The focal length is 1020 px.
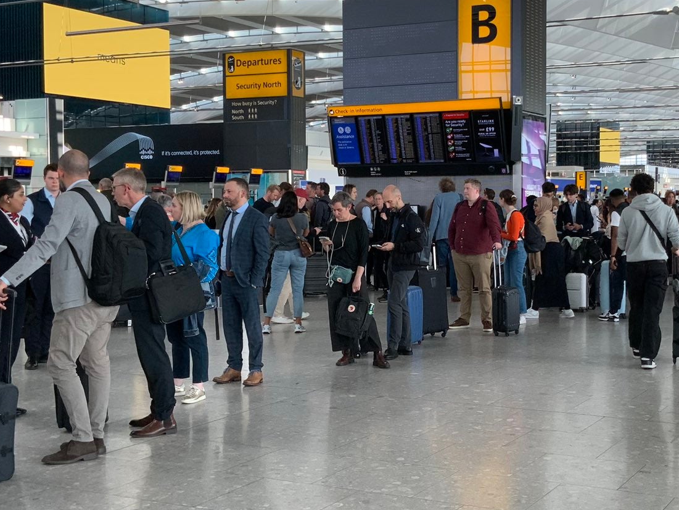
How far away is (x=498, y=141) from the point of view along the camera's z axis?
14128 mm

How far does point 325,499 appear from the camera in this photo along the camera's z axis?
204 inches

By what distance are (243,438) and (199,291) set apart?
3.33 ft

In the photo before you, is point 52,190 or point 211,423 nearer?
point 211,423

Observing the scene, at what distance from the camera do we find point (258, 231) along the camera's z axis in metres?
8.00

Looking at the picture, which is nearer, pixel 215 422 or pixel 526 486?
pixel 526 486

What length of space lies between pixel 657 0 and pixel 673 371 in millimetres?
17073

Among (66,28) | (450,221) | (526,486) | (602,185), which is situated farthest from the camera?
(602,185)

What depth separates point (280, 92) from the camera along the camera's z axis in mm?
25647

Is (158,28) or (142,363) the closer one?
(142,363)

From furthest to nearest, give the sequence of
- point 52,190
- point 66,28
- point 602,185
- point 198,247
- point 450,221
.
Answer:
point 602,185 → point 66,28 → point 450,221 → point 52,190 → point 198,247

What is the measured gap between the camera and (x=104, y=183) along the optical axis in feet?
48.8

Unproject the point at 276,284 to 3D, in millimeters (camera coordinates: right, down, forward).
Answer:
(-715, 336, 11937)

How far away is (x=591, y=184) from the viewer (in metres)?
43.3

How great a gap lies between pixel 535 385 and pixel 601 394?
2.09ft

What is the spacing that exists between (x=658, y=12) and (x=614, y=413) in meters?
18.5

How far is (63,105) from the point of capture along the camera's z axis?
2780 centimetres

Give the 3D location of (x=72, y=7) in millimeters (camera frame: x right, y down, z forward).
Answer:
(-6853, -6403, 26970)

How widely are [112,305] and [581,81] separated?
3889cm

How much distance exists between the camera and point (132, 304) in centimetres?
658

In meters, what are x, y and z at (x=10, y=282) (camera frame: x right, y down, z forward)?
(-1.79, 0.15, 5.78)

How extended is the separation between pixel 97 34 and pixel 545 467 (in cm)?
2380

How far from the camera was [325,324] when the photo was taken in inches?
492
